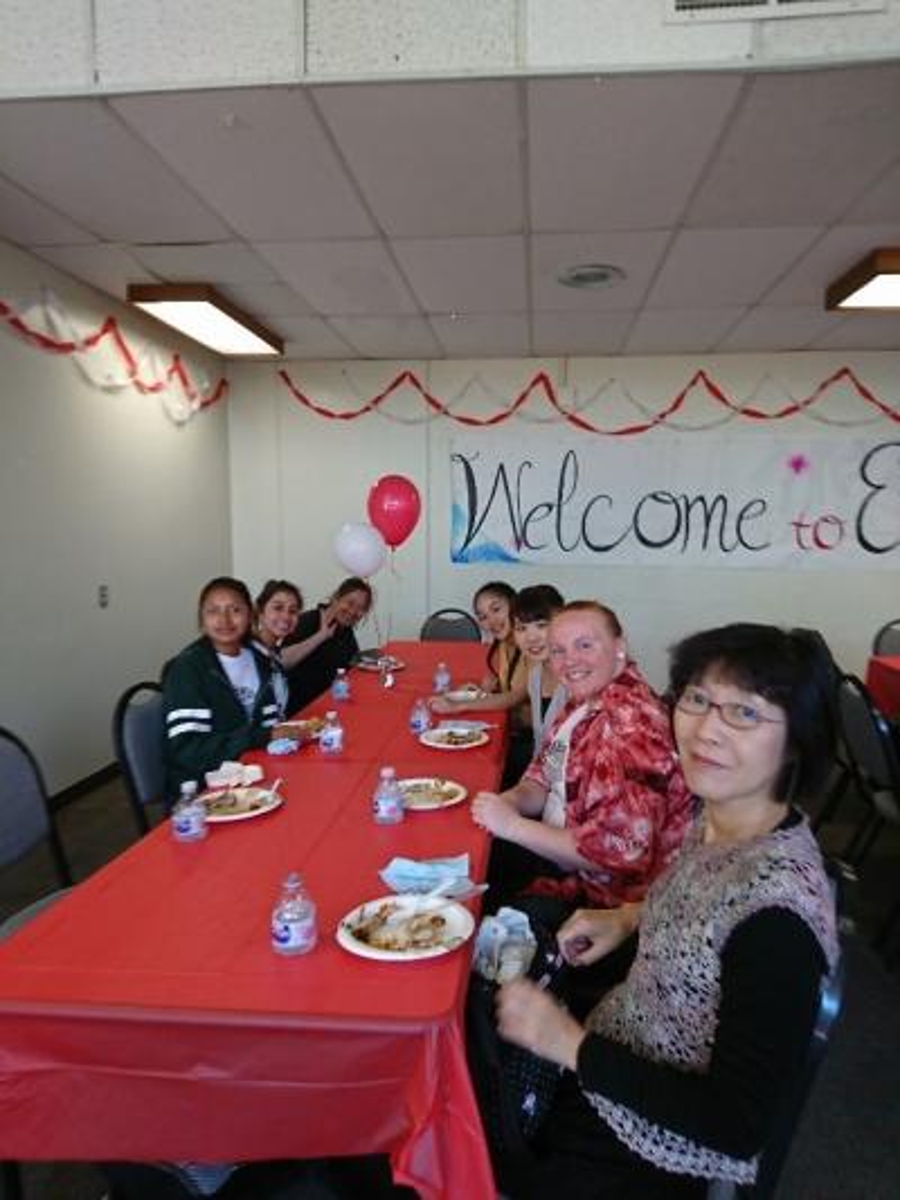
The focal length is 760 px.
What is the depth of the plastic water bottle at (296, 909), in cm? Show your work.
Edge pixels: (294, 873), (293, 955)
Real size ≈ 12.8 cm
Size in pixels = sqrt((294 - 293)^2 + (955 - 873)^2) = 82 px
Distance = focal length * real size / size in pixels = 760 * 12.8 / 82 = 118.6 cm
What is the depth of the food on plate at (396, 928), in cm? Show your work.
Edge pixels: (344, 925), (448, 925)
Real size ≈ 17.0 cm
Size in pixels = 448 - 344 = 104 px
Distance = focal length * real size / size in pixels = 760 * 17.0 / 104 = 124.2 cm
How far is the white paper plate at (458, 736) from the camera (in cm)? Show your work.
Edge pixels: (418, 738), (490, 735)
Real size ≈ 23.7 cm
Size in pixels = sqrt((490 - 418)^2 + (738 - 735)^2) = 72 px
Distance = focal length * real size / size in pixels = 760 * 23.7 / 72 = 250.2 cm
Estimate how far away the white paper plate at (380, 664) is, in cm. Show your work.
Edge pixels: (356, 663), (404, 666)
Real size ≈ 24.2 cm
Size in pixels = sqrt((404 - 356)^2 + (666 - 663)^2) = 48 px
Distance = focal length * real size / size in pixels = 760 * 24.2 / 48 = 383.2 cm
